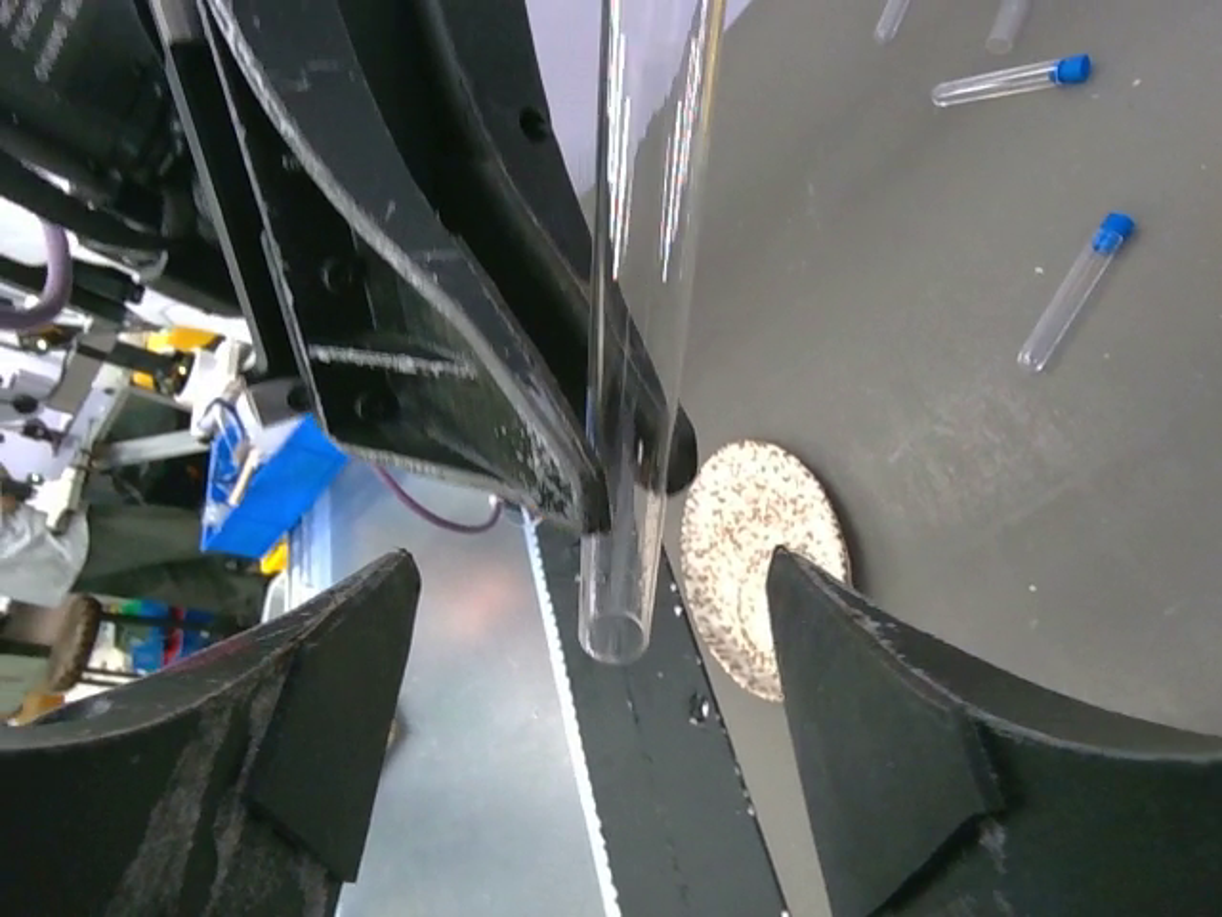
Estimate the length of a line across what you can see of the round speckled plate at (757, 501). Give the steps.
True size ≈ 12.3 cm
Edges: (706, 643), (806, 469)
Size in pixels = sqrt((806 - 706)^2 + (643 - 469)^2) = 201 px
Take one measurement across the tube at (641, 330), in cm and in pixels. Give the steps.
True size ≈ 1.6 cm
Edges: (590, 327), (685, 333)
Size in pixels = sqrt((685 - 590)^2 + (333 - 327)^2) = 95 px
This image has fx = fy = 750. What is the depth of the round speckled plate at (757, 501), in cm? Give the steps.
Depth = focal length * true size / size in pixels = 750 * 12.3 / 201 = 45.9 cm
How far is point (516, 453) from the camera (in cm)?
13.6
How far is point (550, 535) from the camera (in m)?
0.62
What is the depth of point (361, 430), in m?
0.17
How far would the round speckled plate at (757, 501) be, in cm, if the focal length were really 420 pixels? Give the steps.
Depth = focal length * true size / size in pixels = 420 * 12.3 / 201 = 25.7 cm
